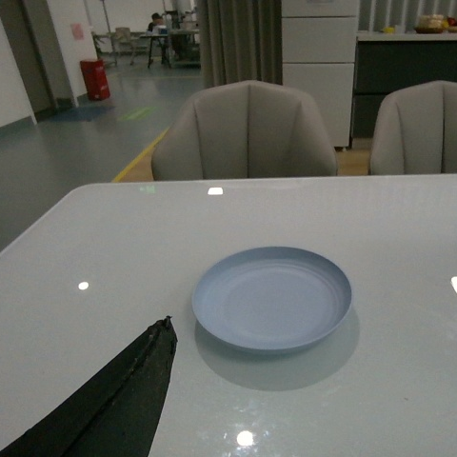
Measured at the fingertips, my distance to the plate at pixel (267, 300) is 15.6 inches.
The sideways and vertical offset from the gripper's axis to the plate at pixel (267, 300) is 1.2 inches left and 9.9 inches down.
